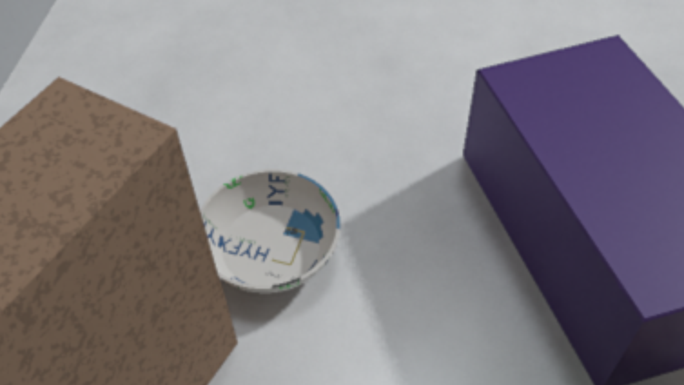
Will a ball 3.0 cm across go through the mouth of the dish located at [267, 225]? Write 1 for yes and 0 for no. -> 1
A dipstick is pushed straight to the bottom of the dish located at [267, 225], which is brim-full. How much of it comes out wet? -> Approx. 1.4 cm.
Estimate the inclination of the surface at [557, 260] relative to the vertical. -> Approx. 0 deg.
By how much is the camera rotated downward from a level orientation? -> Approx. 52 deg.
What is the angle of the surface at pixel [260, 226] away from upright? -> Approx. 90 deg.
